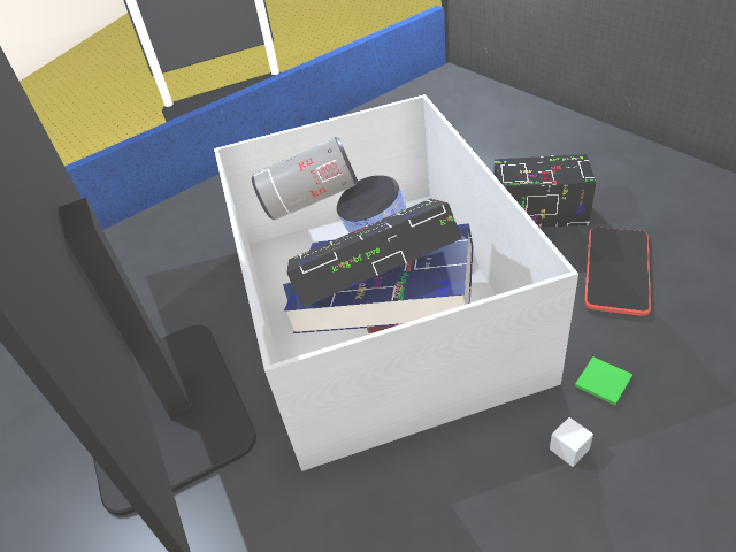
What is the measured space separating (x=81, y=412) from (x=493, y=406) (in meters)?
0.459

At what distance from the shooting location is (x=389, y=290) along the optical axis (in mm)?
666

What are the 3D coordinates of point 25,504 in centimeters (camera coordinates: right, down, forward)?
(-36.5, 24.3, 65.6)

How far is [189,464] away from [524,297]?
0.392 meters

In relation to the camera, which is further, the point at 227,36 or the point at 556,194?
the point at 227,36

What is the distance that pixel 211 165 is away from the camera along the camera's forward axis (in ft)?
3.608

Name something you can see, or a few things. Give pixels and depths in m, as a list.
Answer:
- box [372,251]: 0.621 m
- can [304,178]: 0.755 m
- cube [570,442]: 0.604 m

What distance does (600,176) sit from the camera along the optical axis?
957mm

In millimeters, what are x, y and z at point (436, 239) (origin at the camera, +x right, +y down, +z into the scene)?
(70, -37, 626)

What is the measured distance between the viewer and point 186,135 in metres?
1.042

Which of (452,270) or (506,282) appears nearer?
(452,270)

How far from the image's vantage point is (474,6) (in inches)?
46.87

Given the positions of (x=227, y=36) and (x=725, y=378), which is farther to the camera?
(x=227, y=36)

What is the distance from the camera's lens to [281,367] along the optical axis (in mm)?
534

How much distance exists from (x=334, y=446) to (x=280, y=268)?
323mm

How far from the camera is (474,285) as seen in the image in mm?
811

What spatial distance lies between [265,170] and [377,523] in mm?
433

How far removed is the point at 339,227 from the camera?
936 millimetres
